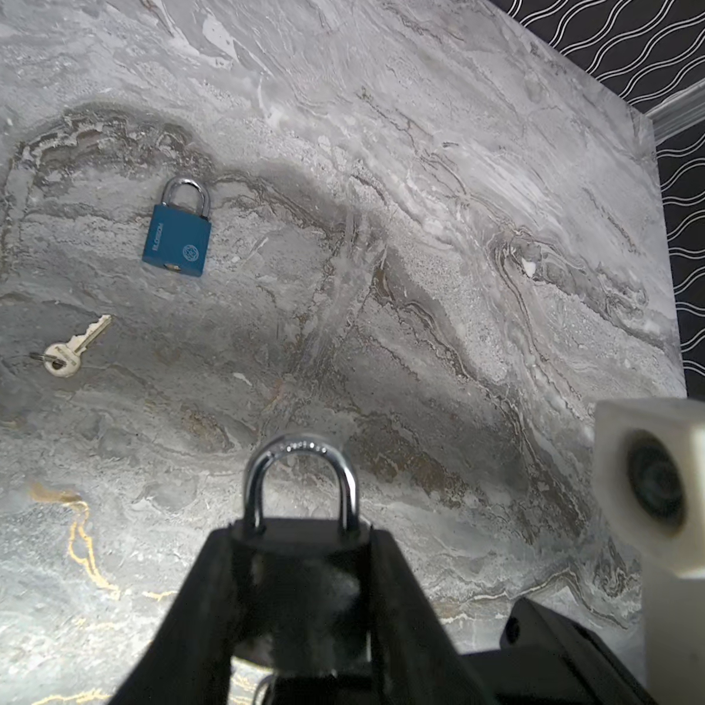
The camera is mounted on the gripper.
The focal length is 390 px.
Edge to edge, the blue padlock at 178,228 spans 36 millimeters.
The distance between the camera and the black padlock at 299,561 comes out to 77 millimeters.
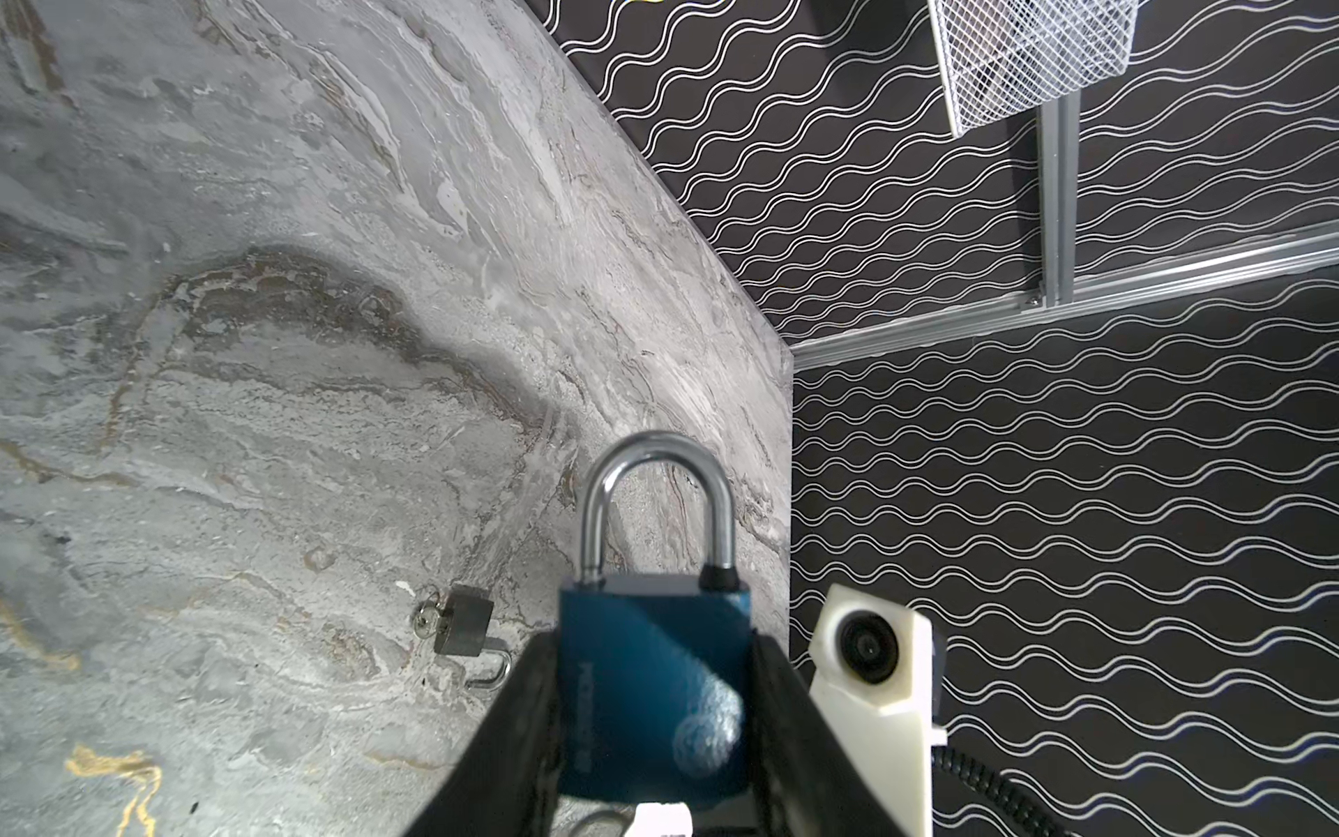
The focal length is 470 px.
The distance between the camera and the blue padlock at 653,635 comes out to 86 millimeters.
